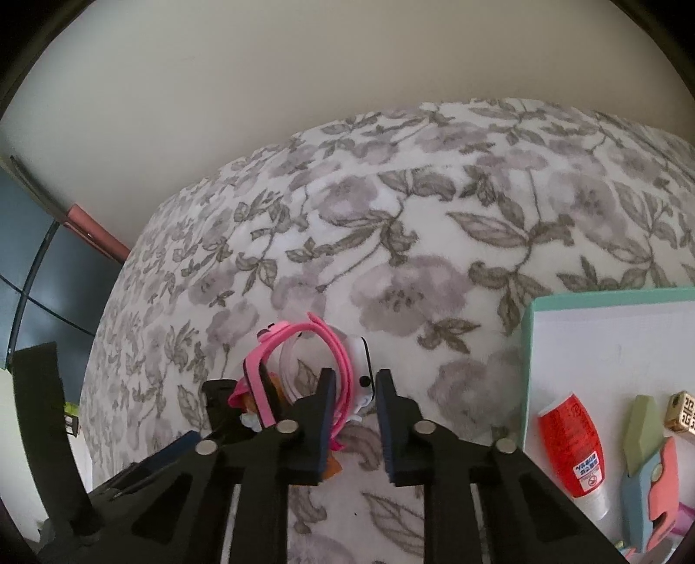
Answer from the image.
**Which sits closer to the camera, the white watch seen at (x=363, y=369) or the pink watch seen at (x=300, y=365), in this frame?**
white watch

**the surface at (x=411, y=214) vs the surface at (x=242, y=169), which is further away**
surface at (x=242, y=169)

**Which is nearer in depth, the surface at (x=312, y=493) or the surface at (x=216, y=349)?**
surface at (x=312, y=493)

**Relative to the camera, is the surface at (x=190, y=215) farther off than the surface at (x=260, y=174)?**
yep

